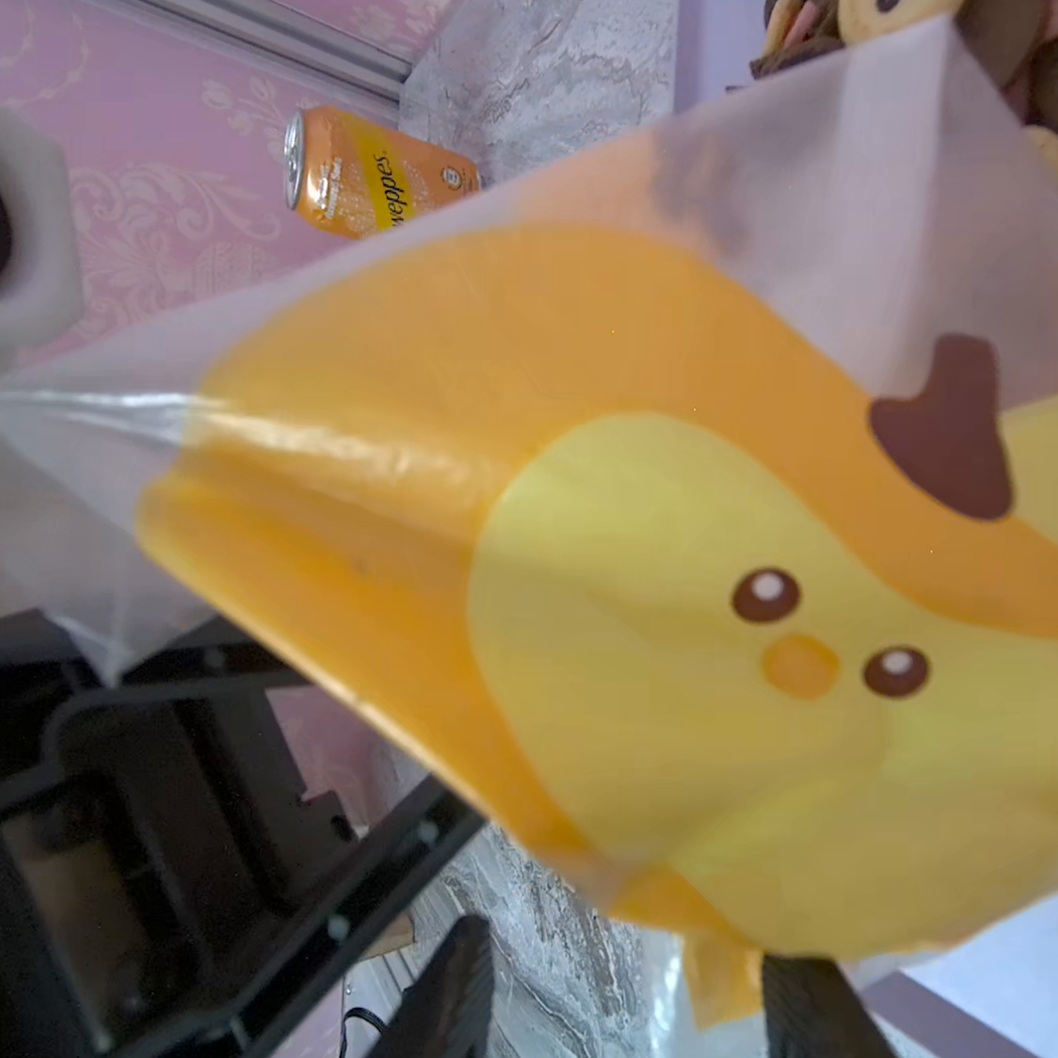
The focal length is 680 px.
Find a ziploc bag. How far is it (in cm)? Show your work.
Location: (729, 479)
Opposite edges: (501, 186), (801, 954)
Span in the image = sqrt((801 - 501)^2 + (954 - 186)^2) = 825 px
Real span ≈ 8.6 cm
Distance = focal length * real span / span in the image = 680 * 8.6 / 825 = 7.1 cm
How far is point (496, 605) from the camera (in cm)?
6.4
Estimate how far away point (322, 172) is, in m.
0.40
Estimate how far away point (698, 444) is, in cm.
6.6
